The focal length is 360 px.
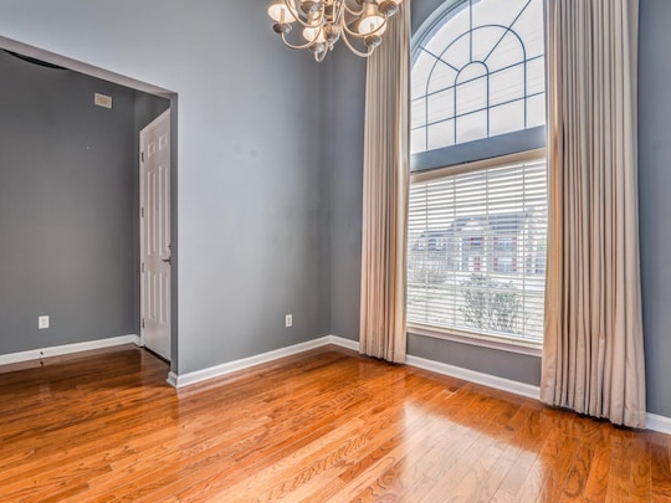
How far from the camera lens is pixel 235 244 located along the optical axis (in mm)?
3281

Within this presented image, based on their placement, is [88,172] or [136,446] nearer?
[136,446]

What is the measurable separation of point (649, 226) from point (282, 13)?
2.54 metres

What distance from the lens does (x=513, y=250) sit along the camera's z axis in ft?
9.04

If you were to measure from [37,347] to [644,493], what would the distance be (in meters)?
4.77

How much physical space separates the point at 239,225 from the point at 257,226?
0.65 feet

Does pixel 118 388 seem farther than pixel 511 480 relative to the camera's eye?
Yes

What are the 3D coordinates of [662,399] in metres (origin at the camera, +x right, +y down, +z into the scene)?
(2.00, 0.90, 2.13)

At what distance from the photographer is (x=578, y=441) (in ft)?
6.67

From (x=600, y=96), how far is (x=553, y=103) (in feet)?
0.91

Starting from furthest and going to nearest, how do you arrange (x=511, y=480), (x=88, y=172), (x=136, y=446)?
(x=88, y=172), (x=136, y=446), (x=511, y=480)

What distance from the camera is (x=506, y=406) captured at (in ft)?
8.18

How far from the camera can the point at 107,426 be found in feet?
7.47

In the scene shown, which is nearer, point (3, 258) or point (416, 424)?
point (416, 424)

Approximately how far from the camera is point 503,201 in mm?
2813

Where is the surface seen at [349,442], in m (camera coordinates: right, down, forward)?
(0.09, 1.11, 2.06)

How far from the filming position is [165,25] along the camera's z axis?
2.82 metres

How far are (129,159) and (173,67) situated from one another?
1752mm

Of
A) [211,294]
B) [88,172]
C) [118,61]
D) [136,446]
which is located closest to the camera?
[136,446]

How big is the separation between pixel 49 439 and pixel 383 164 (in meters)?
3.16

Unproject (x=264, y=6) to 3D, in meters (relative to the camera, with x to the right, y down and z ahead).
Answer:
(-0.68, -2.34, 3.47)

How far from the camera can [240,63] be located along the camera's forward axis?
10.8 ft

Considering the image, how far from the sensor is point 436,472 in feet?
5.85
